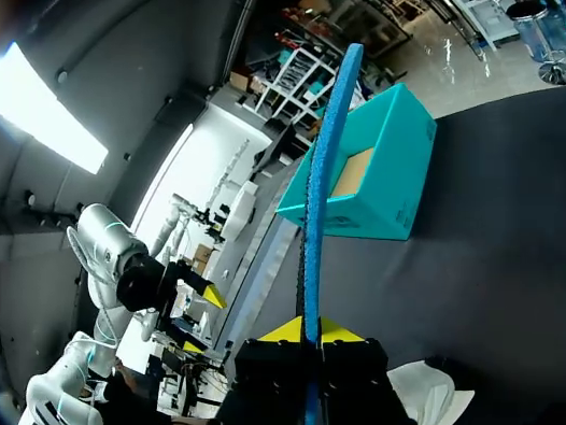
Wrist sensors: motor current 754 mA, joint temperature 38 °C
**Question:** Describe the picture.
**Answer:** A gripper with yellow tips holds a thin blue and black strip over a dark table with an open teal box, while another robot arm stands to the left in a workshop.

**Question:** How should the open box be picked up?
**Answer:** Grip one of its side walls

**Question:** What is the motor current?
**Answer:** 754 mA

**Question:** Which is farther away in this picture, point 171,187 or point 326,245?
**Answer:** point 171,187

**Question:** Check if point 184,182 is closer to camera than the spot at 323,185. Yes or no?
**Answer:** no

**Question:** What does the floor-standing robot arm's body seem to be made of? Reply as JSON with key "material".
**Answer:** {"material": "metal"}

